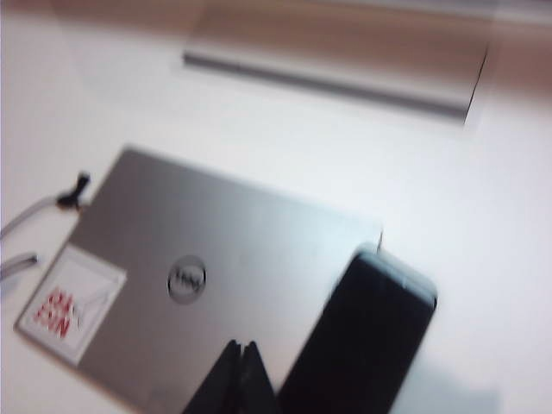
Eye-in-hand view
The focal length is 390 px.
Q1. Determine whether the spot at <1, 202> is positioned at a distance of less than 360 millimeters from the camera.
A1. No

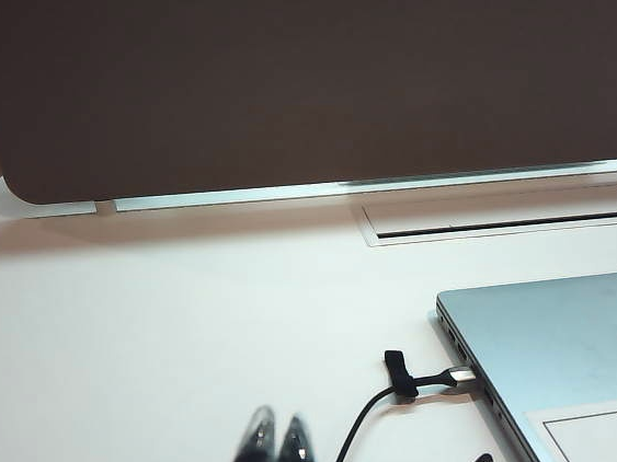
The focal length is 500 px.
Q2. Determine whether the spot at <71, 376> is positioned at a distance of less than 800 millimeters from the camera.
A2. Yes

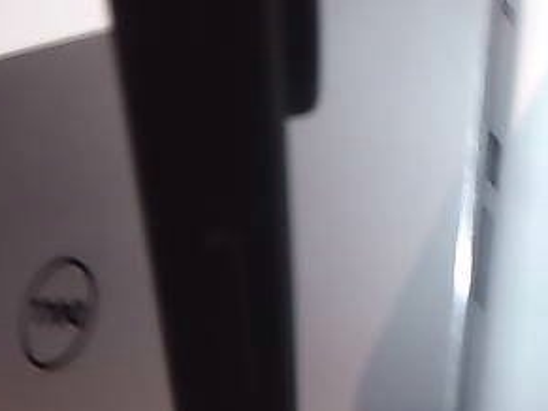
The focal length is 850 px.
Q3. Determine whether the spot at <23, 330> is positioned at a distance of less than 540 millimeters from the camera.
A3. Yes

